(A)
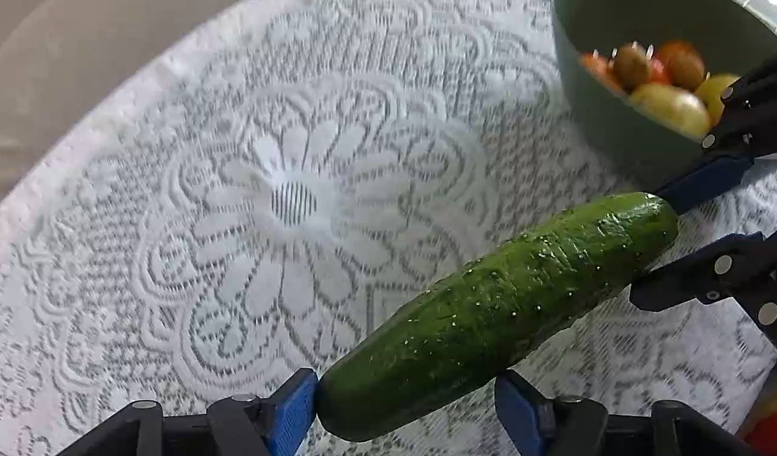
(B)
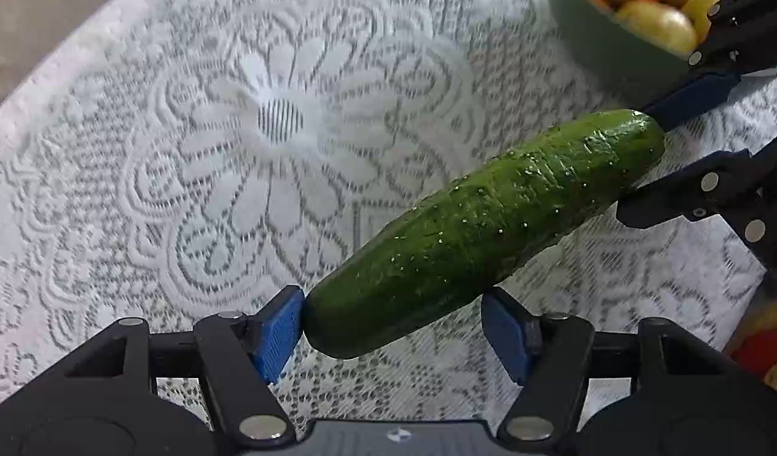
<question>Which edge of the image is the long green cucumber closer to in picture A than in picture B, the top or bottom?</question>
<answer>bottom</answer>
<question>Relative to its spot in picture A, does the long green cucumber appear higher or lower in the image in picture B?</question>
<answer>higher</answer>
